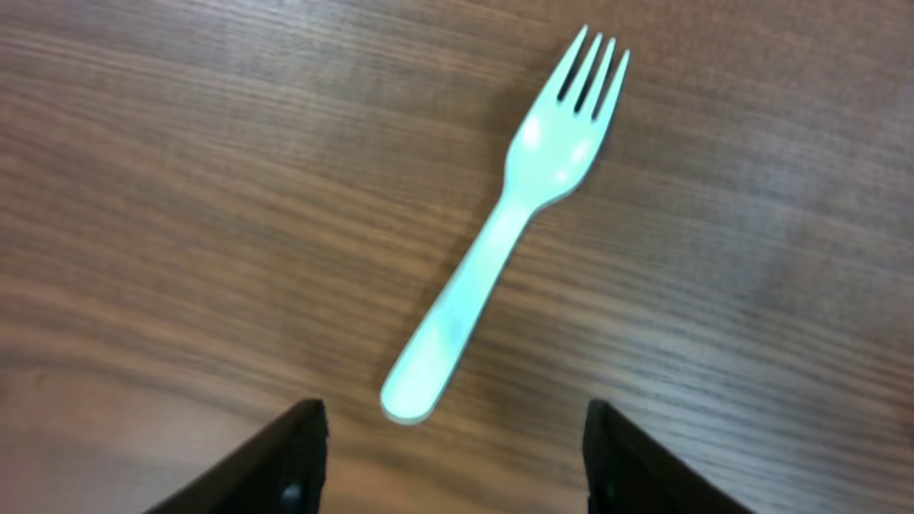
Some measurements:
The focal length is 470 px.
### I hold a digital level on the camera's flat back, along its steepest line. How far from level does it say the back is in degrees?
~23°

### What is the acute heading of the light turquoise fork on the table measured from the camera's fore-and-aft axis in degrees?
~26°

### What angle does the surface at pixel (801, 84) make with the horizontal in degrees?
~0°

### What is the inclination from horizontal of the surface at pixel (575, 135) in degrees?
~2°

